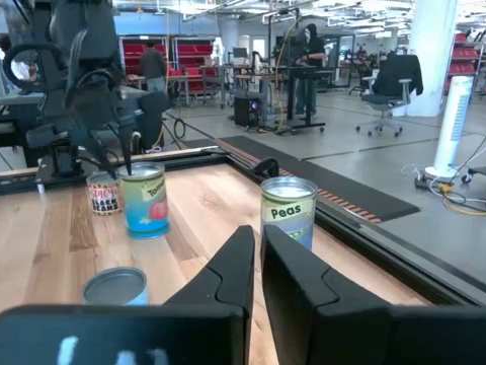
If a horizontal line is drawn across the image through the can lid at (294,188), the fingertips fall below it.
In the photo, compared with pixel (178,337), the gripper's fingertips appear higher.
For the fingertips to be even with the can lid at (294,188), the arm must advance 27.4 centimeters.
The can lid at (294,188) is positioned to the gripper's right.
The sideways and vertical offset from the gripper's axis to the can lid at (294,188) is 6.7 centimeters right and 8.6 centimeters down.
